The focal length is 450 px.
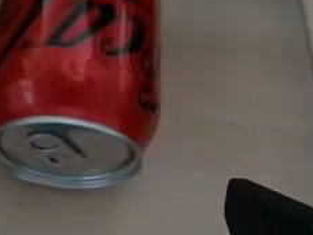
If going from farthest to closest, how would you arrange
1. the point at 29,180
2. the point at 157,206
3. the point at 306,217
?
the point at 157,206 → the point at 29,180 → the point at 306,217

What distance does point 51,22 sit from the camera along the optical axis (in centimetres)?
13.8

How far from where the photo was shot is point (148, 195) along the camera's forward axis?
19.1cm

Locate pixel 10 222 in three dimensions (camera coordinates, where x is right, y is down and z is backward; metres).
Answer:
(-0.059, 0.042, -0.171)

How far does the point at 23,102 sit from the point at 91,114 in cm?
2.1

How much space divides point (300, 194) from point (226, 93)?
0.06 m

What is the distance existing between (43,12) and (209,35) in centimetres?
11.9

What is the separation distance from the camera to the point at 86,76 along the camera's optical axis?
5.27 inches

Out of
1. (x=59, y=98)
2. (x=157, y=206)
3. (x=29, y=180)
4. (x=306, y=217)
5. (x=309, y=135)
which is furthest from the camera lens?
(x=309, y=135)

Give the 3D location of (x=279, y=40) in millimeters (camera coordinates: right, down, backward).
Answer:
(61, -40, -247)

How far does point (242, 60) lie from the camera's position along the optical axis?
237 millimetres

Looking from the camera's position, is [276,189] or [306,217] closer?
[306,217]

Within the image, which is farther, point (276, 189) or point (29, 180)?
point (276, 189)

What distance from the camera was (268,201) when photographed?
96 millimetres

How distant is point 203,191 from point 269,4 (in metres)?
0.12

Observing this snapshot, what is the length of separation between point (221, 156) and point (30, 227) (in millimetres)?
90

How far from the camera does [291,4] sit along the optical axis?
26.0 cm

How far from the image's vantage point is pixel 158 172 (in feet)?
0.65

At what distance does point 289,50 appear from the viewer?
245 mm

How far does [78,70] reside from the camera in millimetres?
133

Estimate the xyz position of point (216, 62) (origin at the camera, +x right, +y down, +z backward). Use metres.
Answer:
(0.028, -0.027, -0.233)

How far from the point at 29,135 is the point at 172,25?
12.6 centimetres

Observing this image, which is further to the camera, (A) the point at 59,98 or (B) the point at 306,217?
(A) the point at 59,98
